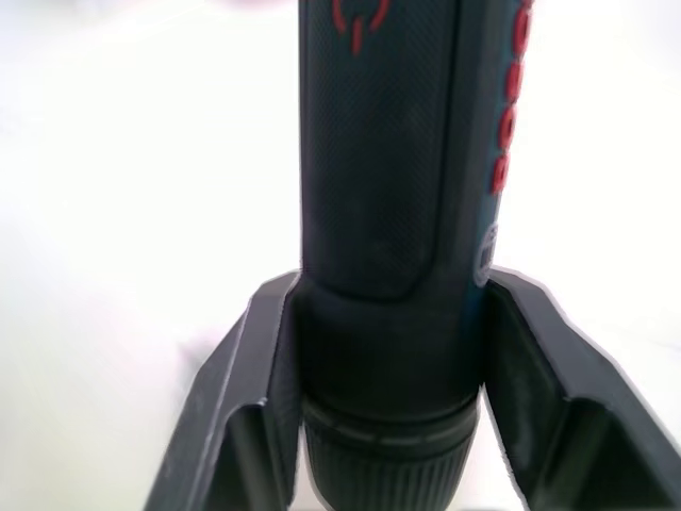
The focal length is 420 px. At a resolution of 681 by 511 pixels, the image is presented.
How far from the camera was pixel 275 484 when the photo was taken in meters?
0.06

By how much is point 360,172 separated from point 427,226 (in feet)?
0.04

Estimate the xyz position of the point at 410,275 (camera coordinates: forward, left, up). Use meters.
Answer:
(0.065, -0.010, -0.004)

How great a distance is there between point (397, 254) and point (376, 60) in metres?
0.03

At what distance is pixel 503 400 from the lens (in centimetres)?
7.3

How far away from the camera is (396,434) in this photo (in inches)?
2.92

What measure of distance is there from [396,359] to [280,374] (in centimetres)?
2.0

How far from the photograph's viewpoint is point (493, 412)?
0.08 metres

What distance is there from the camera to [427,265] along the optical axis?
0.07 metres

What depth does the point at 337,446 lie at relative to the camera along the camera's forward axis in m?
0.08

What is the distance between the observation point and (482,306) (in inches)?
2.95

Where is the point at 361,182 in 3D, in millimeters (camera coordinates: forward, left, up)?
(62, -3, 10)

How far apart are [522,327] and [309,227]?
38 millimetres

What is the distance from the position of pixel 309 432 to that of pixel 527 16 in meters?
0.08

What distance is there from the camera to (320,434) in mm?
81

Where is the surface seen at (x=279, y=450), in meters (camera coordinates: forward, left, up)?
(0.063, 0.010, -0.030)

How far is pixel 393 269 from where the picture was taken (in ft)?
0.21

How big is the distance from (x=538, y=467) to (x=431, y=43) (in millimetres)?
63
